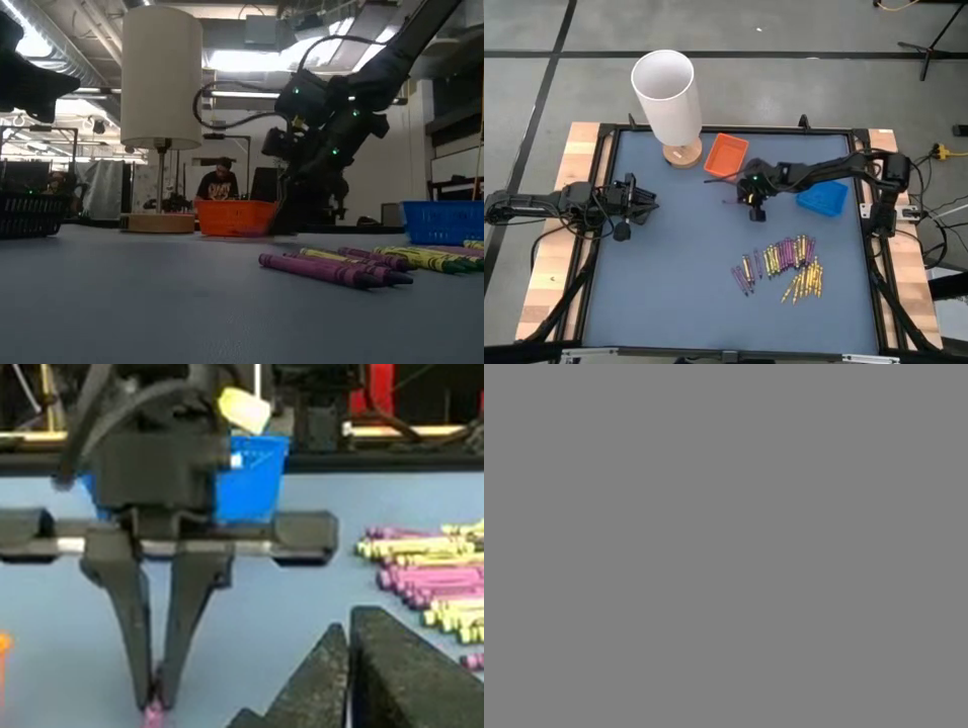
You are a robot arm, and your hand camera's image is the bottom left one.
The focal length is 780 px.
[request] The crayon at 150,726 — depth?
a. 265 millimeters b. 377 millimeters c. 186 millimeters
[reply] b
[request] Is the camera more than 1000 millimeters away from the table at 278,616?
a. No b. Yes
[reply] a
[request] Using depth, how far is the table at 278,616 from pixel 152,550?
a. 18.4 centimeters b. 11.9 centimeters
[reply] b
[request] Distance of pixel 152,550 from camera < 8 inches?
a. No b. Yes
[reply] a
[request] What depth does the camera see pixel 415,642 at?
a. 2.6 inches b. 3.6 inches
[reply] b
